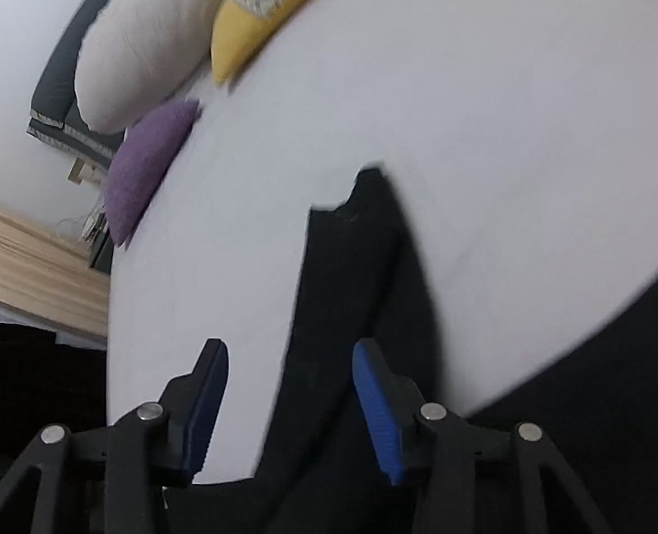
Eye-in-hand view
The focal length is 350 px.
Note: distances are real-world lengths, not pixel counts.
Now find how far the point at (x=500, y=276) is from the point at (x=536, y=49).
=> 20.2 centimetres
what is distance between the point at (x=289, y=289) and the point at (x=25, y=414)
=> 124.0 centimetres
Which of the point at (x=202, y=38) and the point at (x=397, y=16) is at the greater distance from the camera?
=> the point at (x=202, y=38)
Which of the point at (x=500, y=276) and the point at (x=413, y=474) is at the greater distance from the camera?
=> the point at (x=500, y=276)
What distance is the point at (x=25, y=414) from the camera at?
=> 78.7 centimetres
